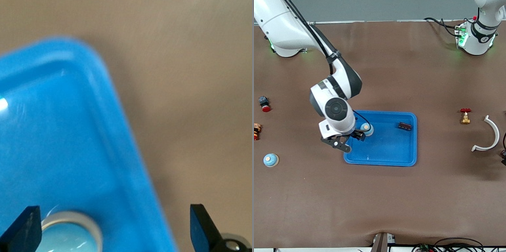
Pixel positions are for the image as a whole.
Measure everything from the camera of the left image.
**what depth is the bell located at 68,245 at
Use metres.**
Its depth is about 0.221 m.

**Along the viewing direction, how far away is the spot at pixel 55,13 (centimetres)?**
Estimated at 20.8 cm.

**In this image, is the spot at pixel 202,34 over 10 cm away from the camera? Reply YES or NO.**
YES

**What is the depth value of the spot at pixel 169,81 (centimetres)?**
Somewhere near 22.6 cm.

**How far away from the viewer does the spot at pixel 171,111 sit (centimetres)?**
Estimated at 23.2 cm.

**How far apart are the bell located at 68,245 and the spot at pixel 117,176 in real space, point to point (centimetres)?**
About 7.1 cm apart.

